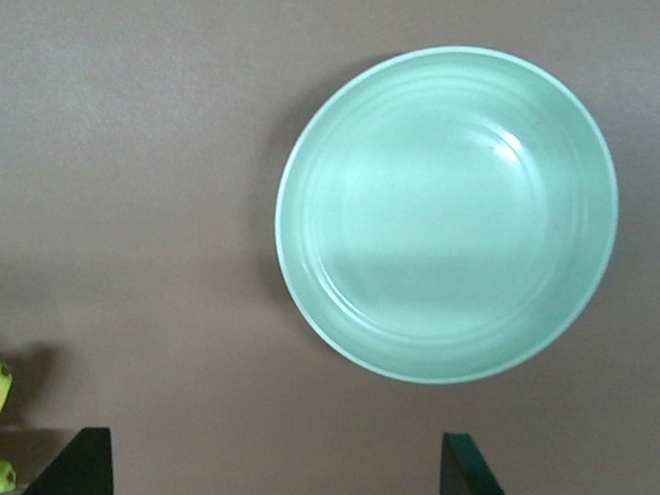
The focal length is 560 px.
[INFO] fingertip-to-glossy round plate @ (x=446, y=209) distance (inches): 8.8
